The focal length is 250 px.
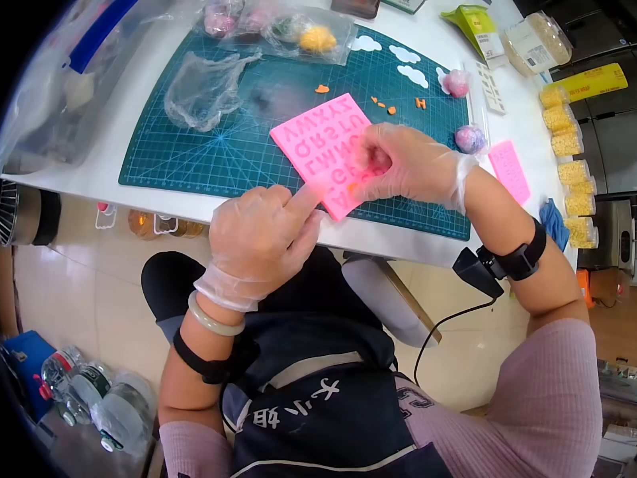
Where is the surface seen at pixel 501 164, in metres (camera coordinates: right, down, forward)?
(0.316, -0.136, 0.327)

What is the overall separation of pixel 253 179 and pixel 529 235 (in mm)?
271

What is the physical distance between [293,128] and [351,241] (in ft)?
0.439

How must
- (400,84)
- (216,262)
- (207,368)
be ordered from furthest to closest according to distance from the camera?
(400,84)
(207,368)
(216,262)

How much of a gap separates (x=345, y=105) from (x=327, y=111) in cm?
2.5

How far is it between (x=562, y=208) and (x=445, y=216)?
549 millimetres

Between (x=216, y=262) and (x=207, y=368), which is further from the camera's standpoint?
(x=207, y=368)

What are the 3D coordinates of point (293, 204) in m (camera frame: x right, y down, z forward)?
(-0.021, -0.028, 0.198)

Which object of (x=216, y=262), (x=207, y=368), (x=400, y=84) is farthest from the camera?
(x=400, y=84)

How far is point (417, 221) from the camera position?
0.898 ft

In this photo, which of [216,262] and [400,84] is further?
[400,84]

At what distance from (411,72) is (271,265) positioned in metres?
0.331

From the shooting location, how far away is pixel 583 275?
86.9cm

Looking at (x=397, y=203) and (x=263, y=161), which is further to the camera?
(x=397, y=203)

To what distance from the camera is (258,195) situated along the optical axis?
7.64 inches

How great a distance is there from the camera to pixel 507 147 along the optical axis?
333mm

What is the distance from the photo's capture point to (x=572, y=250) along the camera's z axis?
452mm

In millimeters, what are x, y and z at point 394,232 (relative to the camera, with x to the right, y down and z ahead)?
(85, -7, 269)

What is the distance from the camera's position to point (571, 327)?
0.127 m

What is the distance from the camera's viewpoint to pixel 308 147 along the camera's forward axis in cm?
23.8

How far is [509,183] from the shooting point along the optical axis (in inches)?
13.07

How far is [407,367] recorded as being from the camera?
97.3 centimetres

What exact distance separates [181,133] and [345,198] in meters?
0.191
